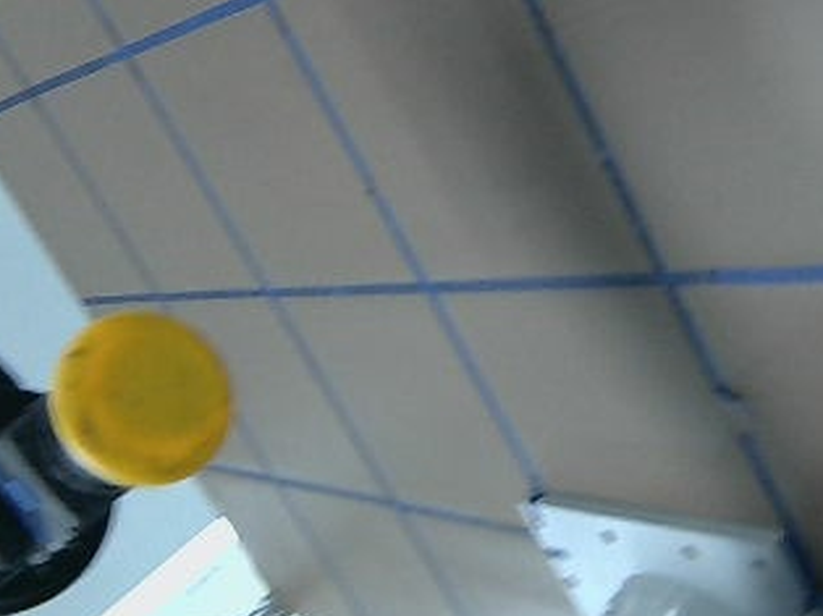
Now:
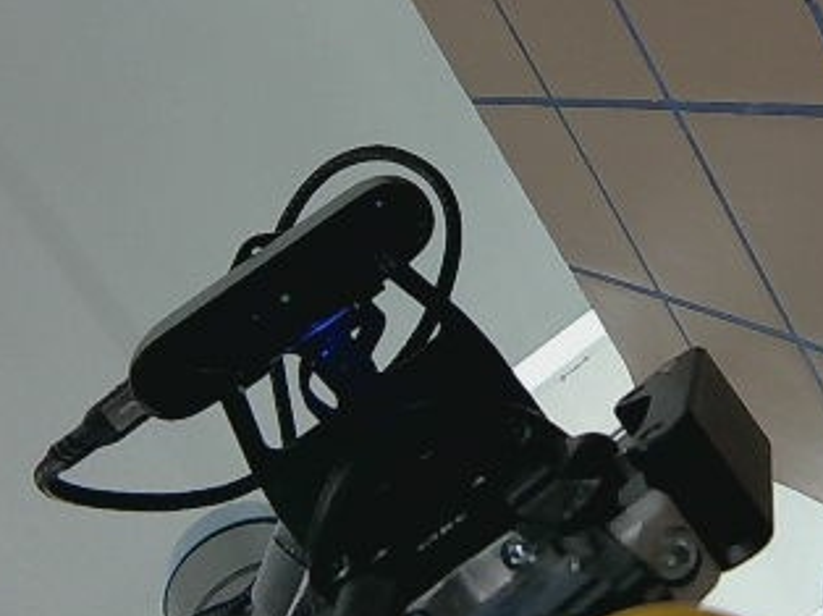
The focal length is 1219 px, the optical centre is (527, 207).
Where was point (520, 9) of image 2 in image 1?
[124, 209]
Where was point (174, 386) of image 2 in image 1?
moved
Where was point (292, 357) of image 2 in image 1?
moved
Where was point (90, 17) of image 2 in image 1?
out of view
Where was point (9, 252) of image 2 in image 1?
out of view
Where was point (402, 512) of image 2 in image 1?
moved
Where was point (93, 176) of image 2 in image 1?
out of view
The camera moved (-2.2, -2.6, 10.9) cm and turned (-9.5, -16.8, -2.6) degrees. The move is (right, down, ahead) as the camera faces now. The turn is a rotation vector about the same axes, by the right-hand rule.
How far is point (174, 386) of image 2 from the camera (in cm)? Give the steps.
Match in image 1: it moved, so can't triangulate
Depth by eye ~ 29.8 cm
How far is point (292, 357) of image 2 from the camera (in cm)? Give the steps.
Match in image 1: it moved, so can't triangulate
Depth by eye ~ 31.5 cm
